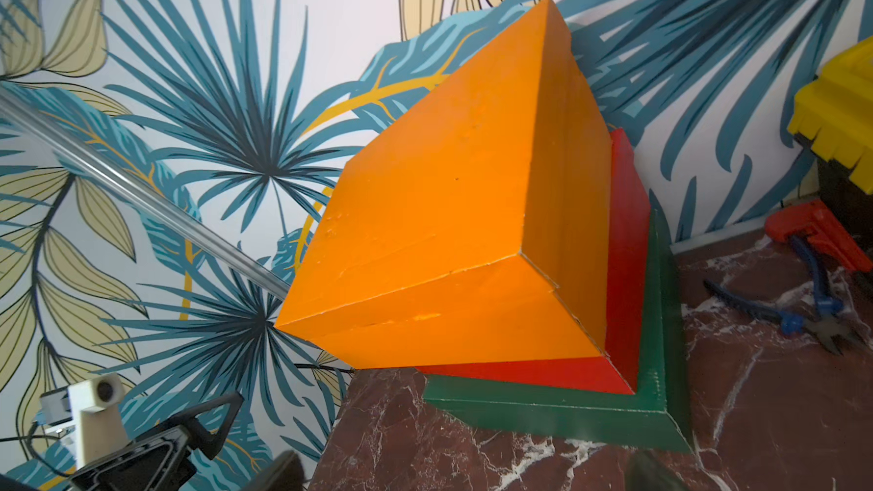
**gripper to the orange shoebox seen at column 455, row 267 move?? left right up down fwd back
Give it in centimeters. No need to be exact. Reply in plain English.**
I'd say 1 cm left, 0 cm up and 12 cm forward.

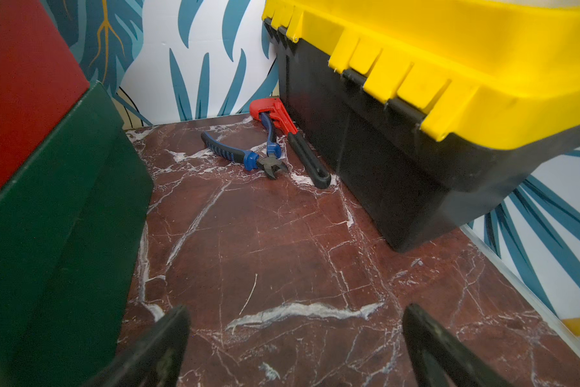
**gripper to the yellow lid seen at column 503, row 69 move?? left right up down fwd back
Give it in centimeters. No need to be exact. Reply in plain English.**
I'd say 10 cm right, 9 cm up and 5 cm forward.

